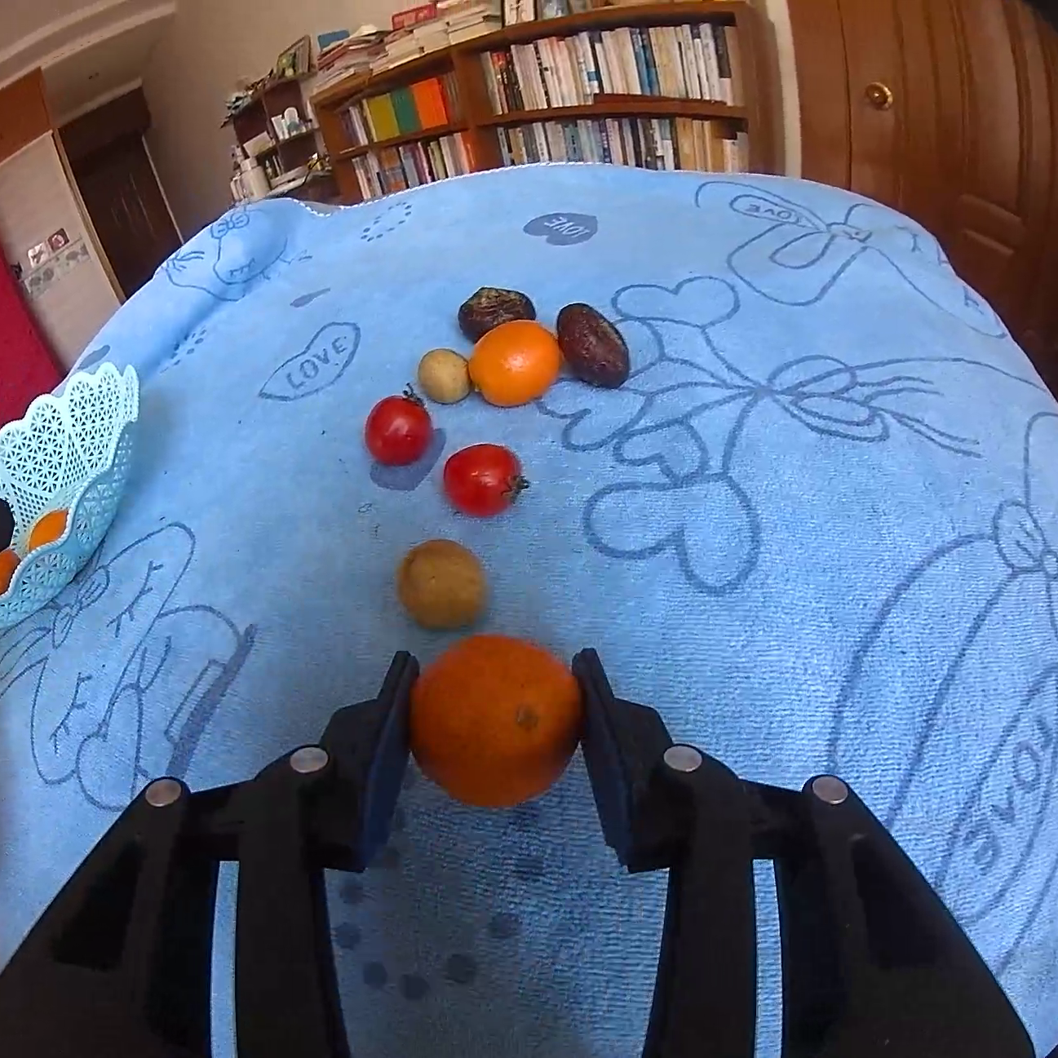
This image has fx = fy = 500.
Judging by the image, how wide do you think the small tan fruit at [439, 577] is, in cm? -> 2.7 cm
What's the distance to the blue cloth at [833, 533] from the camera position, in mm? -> 146 mm
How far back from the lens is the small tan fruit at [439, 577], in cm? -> 14.3 cm
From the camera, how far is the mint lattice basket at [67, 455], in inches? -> 10.7 in
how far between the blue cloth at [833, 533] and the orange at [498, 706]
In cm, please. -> 13.2 cm
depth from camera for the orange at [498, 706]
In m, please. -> 0.095 m
